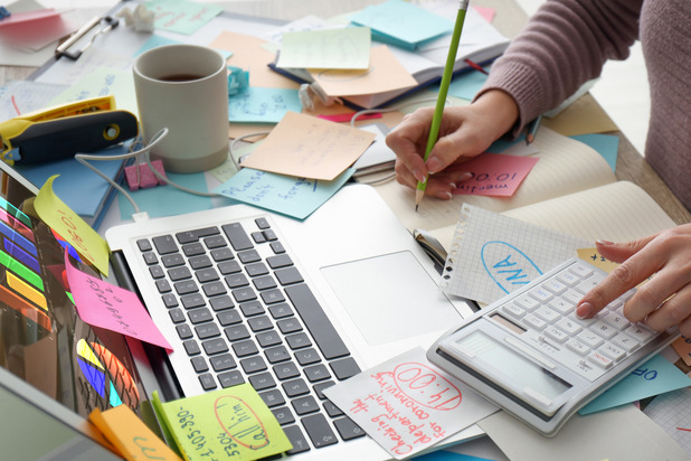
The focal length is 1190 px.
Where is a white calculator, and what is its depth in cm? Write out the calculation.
Location: (548, 347)
Opposite edges: (436, 365), (673, 327)
Size in the image = sqrt((673 - 436)**2 + (365 - 327)**2) = 240 px
Physical size ~ 15.9 cm
Depth = focal length * physical size / size in the image = 1190 * 15.9 / 240 = 78.8 cm
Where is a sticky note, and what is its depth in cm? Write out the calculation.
Location: (223, 427)
Opposite edges: (163, 421), (286, 436)
Size in the image = sqrt((286 - 163)**2 + (436 - 421)**2) = 124 px
Physical size ~ 7.6 cm
Depth = focal length * physical size / size in the image = 1190 * 7.6 / 124 = 72.9 cm
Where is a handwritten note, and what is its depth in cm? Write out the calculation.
Location: (407, 404)
Opposite edges: (324, 393), (494, 411)
Size in the image = sqrt((494 - 324)**2 + (411 - 393)**2) = 171 px
Physical size ~ 11.0 cm
Depth = focal length * physical size / size in the image = 1190 * 11.0 / 171 = 76.5 cm
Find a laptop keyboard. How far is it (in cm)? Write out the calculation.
Location: (255, 326)
Opposite edges: (177, 234), (349, 438)
Size in the image = sqrt((349 - 177)**2 + (438 - 234)**2) = 267 px
Physical size ~ 18.3 cm
Depth = focal length * physical size / size in the image = 1190 * 18.3 / 267 = 81.6 cm
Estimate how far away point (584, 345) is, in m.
0.799
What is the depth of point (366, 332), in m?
0.824
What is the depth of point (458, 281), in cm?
86.8
